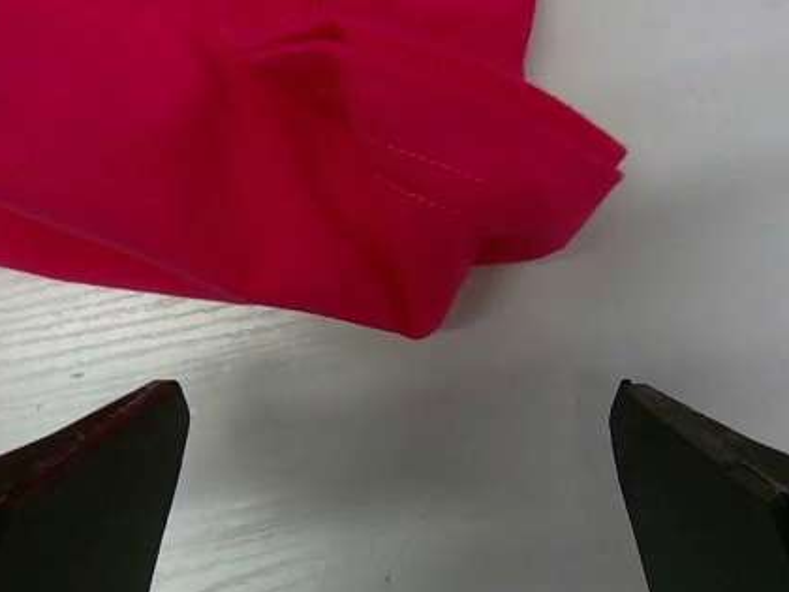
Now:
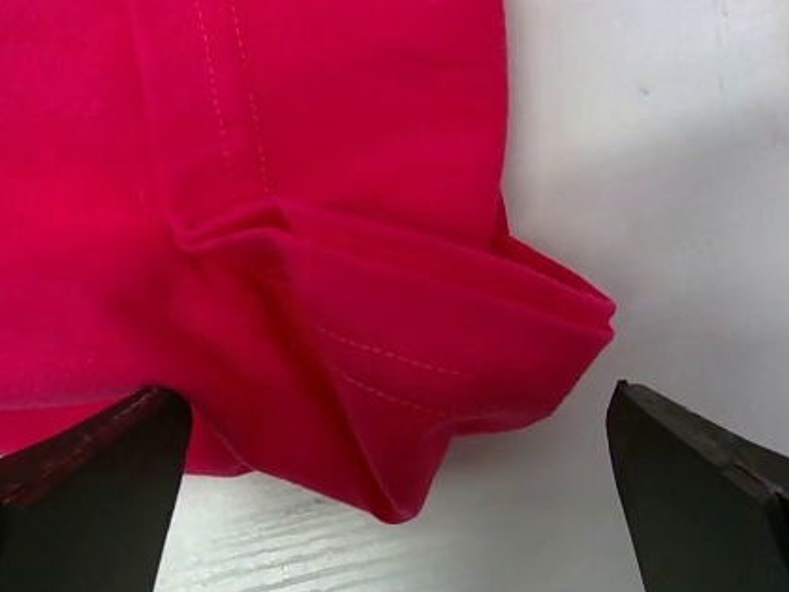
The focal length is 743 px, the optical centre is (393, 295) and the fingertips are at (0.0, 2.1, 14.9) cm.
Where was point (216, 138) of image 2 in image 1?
out of view
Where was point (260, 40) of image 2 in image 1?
out of view
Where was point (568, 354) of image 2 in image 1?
[584, 182]
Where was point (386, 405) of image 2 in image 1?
[424, 210]
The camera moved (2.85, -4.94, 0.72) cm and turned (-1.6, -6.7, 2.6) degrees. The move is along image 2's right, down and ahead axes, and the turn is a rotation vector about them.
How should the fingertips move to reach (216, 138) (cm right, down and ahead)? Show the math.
In image 1: out of view, so can't triangulate
Depth by eye ≈ 16.1 cm
Right of the camera = (x − centre x) × depth ÷ focal length = (216 − 393) × 16.1 ÷ 743 = -3.8 cm
Down from the camera = (y − centre y) × depth ÷ focal length = (138 − 295) × 16.1 ÷ 743 = -3.4 cm
From the fingertips = (right, down, depth) − fingertips = (-3.8, -3.4, 16.1) − (0.0, 2.1, 14.9) = (-3.8, -5.5, 1.2) cm
Between the fingers? no
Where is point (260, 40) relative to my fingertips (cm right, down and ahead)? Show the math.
In image 1: out of view, so can't triangulate
Depth by eye ≈ 16.0 cm
Right of the camera = (x − centre x) × depth ÷ focal length = (260 − 393) × 16.0 ÷ 743 = -2.9 cm
Down from the camera = (y − centre y) × depth ÷ focal length = (40 − 295) × 16.0 ÷ 743 = -5.5 cm
From the fingertips = (right, down, depth) − fingertips = (-2.9, -5.5, 16.0) − (0.0, 2.1, 14.9) = (-2.9, -7.6, 1.1) cm
Between the fingers? no
